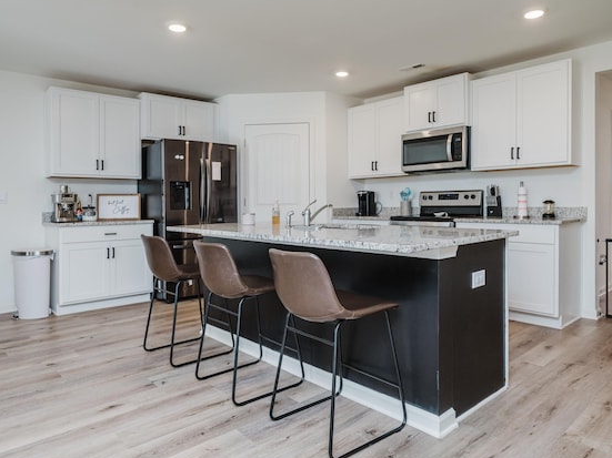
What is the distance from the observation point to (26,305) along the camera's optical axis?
166 inches

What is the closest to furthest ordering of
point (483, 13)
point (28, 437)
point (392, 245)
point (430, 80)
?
point (392, 245) → point (28, 437) → point (483, 13) → point (430, 80)

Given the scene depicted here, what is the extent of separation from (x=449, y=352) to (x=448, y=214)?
303 cm

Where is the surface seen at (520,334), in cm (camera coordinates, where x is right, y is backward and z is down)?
(171, -350, 84)

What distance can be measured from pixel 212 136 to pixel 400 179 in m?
2.40

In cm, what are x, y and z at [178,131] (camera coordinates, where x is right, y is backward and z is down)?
(-150, -526, -115)

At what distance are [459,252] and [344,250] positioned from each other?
2.03ft

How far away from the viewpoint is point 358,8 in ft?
10.2

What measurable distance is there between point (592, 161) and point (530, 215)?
73 cm

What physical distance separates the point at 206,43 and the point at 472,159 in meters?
2.74

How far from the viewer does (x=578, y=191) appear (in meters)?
3.98

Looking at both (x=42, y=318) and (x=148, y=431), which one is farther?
(x=42, y=318)

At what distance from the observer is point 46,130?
4.67 meters

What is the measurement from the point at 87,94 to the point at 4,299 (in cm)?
224

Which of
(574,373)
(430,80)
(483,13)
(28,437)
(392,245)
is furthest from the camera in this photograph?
(430,80)

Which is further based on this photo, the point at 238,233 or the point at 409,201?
the point at 409,201

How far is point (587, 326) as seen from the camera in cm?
368

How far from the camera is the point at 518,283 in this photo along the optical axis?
3.82 metres

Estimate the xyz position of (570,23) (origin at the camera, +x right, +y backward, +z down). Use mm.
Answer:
(2019, -3327, -1569)

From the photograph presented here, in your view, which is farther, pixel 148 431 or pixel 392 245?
pixel 148 431

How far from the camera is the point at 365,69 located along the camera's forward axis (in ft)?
14.8

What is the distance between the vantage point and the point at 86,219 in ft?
15.5

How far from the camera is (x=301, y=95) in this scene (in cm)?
537
